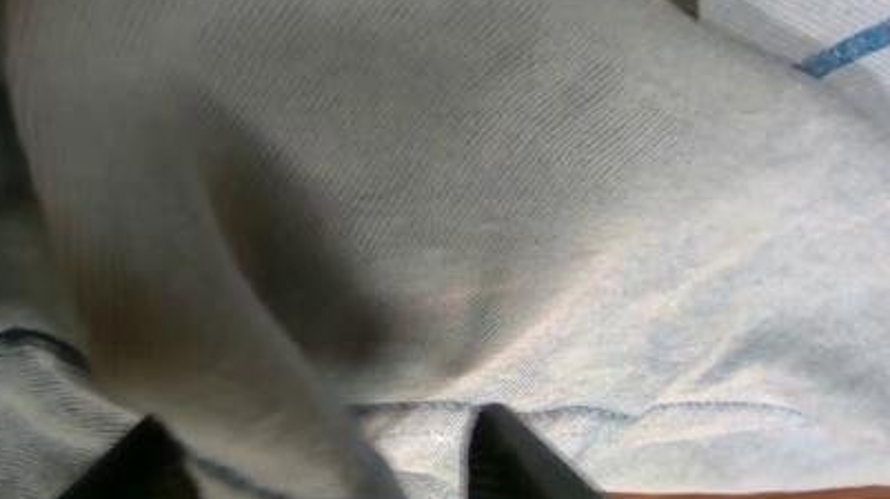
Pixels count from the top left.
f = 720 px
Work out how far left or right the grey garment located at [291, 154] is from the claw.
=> left 0.4 cm
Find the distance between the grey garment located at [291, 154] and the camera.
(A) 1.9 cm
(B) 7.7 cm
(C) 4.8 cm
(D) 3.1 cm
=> B
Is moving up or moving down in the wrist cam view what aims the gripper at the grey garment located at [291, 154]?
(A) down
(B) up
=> B
